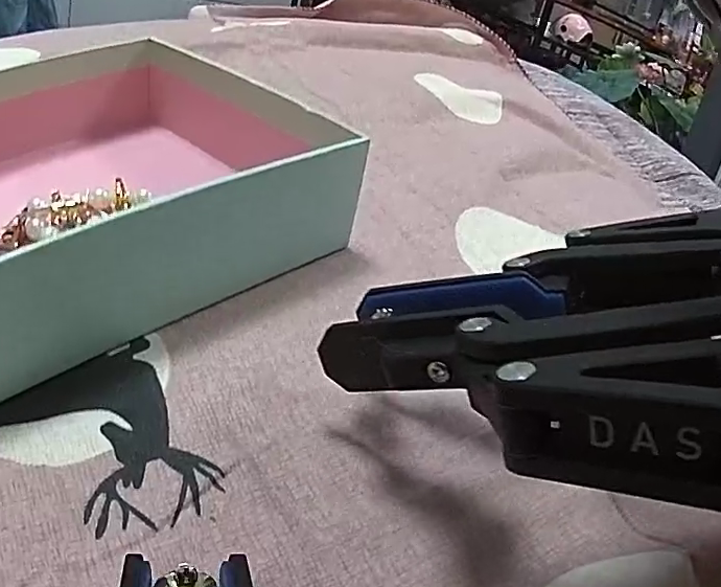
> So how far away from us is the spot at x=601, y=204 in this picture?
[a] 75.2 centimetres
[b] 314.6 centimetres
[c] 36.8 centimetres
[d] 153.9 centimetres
[c]
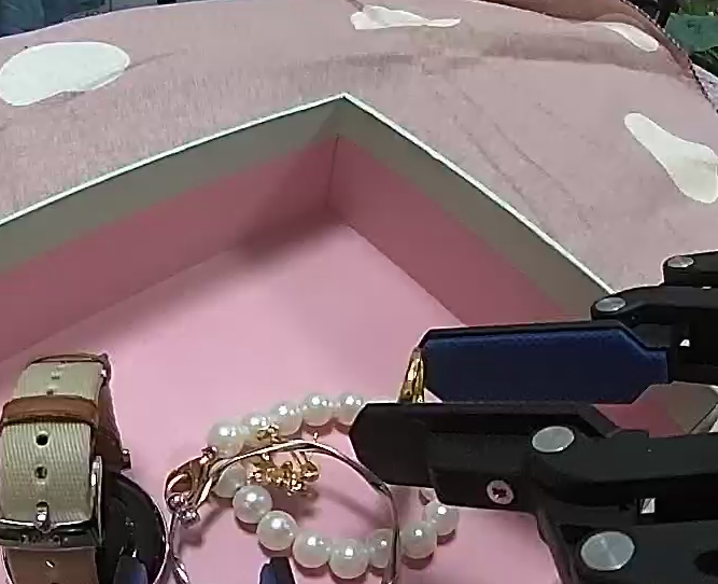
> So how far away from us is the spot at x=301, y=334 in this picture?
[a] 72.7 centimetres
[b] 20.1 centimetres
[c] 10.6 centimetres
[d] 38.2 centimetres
[b]
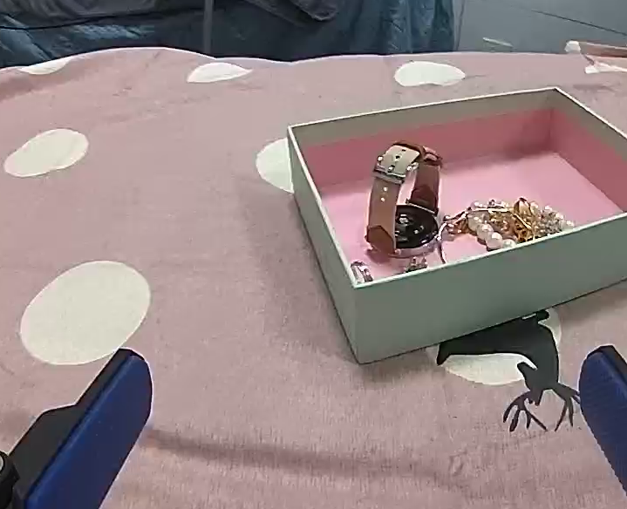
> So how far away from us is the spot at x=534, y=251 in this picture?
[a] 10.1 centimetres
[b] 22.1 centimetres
[b]
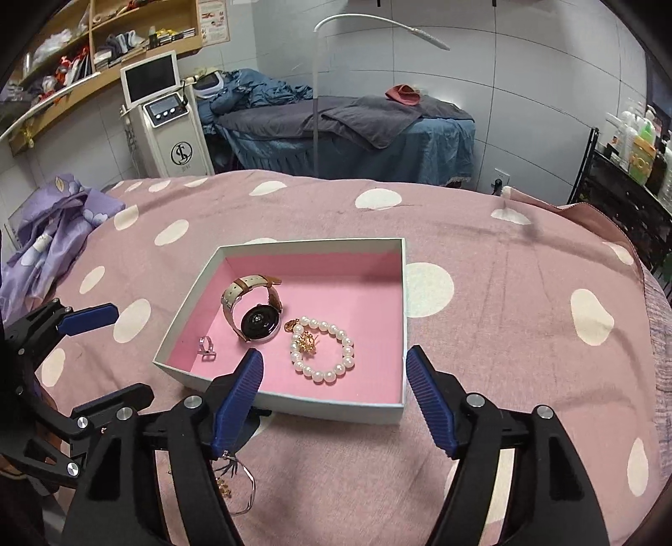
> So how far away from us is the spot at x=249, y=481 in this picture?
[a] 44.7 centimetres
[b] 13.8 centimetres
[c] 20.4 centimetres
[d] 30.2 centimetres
[b]
